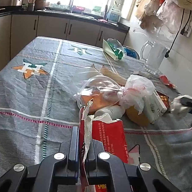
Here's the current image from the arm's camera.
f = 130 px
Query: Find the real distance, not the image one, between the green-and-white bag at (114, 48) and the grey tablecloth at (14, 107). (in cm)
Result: About 52.9 centimetres
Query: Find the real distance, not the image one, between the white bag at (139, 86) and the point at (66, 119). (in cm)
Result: About 14.1 centimetres
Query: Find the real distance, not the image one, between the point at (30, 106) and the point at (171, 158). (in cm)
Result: About 30.3 centimetres
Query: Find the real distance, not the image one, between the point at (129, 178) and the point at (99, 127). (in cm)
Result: About 7.2 centimetres
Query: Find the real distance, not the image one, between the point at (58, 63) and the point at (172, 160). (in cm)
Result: About 40.2 centimetres
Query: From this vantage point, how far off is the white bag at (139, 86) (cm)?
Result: About 21.5 centimetres
